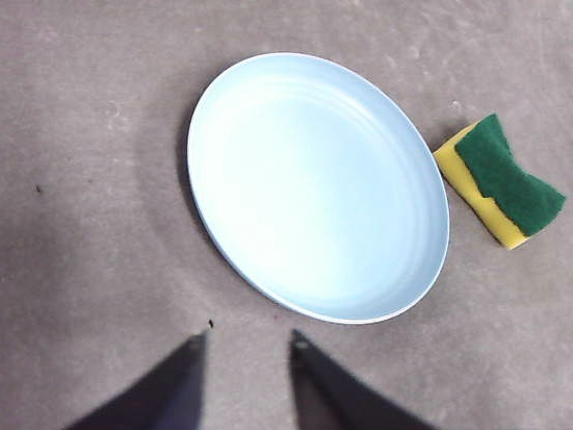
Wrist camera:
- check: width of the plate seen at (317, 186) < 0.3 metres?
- Yes.
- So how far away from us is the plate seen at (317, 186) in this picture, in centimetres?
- That's 34.5 centimetres.
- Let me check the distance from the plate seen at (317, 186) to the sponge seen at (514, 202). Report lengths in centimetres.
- Best guess: 16.9 centimetres.
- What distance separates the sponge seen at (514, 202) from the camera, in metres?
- 0.385 metres, roughly.
